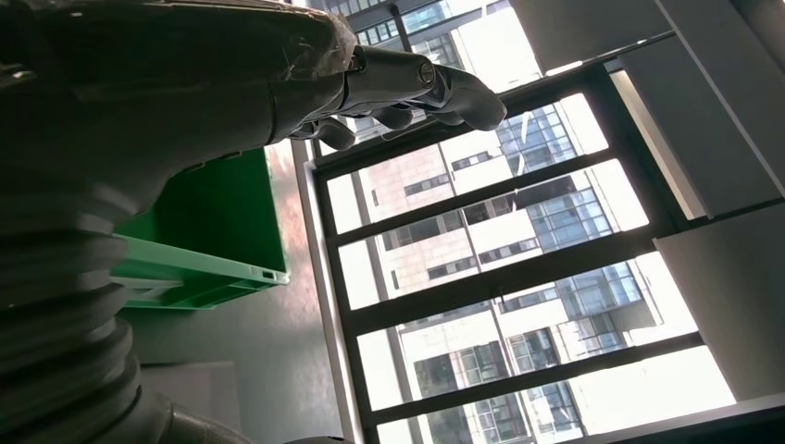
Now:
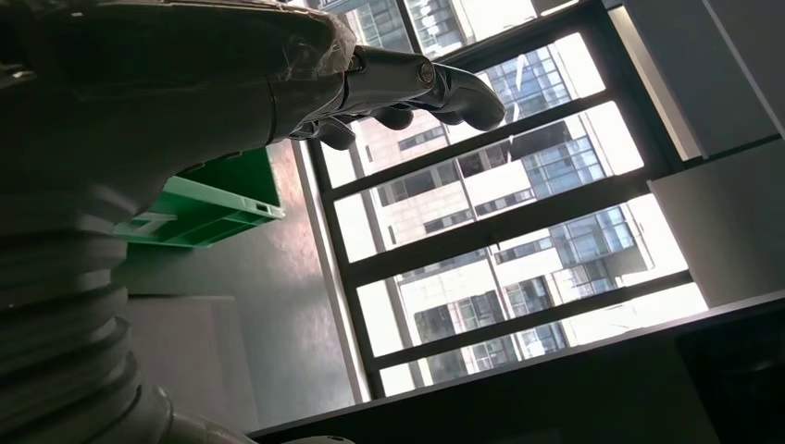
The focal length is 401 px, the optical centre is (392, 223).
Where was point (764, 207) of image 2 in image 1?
[773, 270]
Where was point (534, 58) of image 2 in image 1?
[539, 112]
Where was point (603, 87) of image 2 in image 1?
[606, 145]
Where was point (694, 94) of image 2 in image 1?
[697, 156]
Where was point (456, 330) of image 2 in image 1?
[458, 382]
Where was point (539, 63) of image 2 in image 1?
[543, 116]
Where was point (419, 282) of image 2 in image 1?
[421, 331]
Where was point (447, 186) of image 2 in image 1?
[452, 232]
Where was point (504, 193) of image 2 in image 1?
[509, 242]
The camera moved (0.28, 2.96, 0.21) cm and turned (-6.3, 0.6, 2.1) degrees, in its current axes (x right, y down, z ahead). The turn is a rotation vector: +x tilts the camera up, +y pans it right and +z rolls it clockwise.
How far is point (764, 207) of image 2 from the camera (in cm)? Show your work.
Match in image 1: (773, 270)
Lens distortion: small
With the camera's turn undone = (773, 270) rotated by (6.3, -0.6, -2.1) degrees = (764, 212)
Parallax in y = 212 - 207 = 5 px, too small to triangulate
Depth by eye ≈ 212.6 cm
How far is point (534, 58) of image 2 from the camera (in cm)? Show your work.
Match in image 1: (539, 112)
Lens distortion: small
With the camera's turn undone = (539, 112) rotated by (6.3, -0.6, -2.1) degrees = (535, 58)
Parallax in x = 535 - 534 = 1 px, too small to triangulate
Depth by eye ≈ 261.0 cm
